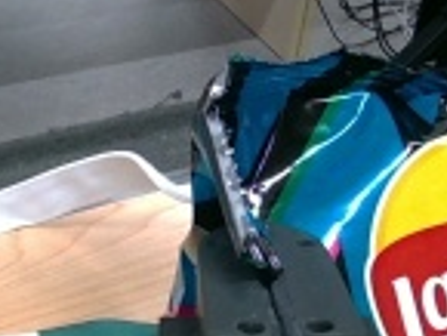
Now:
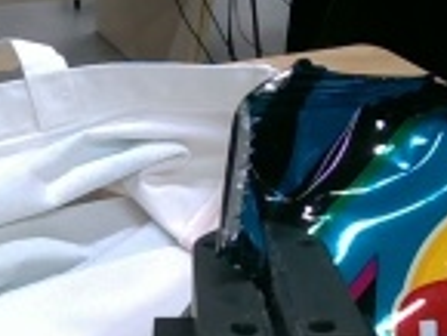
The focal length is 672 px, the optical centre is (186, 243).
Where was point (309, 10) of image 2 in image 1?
out of view
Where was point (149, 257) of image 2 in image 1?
out of view
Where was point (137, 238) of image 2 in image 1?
out of view
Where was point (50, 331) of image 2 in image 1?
out of view
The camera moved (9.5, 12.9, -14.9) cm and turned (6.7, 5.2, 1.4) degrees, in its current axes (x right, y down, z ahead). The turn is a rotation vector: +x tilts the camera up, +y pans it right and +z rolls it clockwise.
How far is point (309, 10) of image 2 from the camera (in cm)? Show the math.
Match in image 1: out of view, so can't triangulate
Depth ≈ 152.9 cm
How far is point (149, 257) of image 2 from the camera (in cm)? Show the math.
Match in image 1: out of view, so can't triangulate
Depth ≈ 36.5 cm
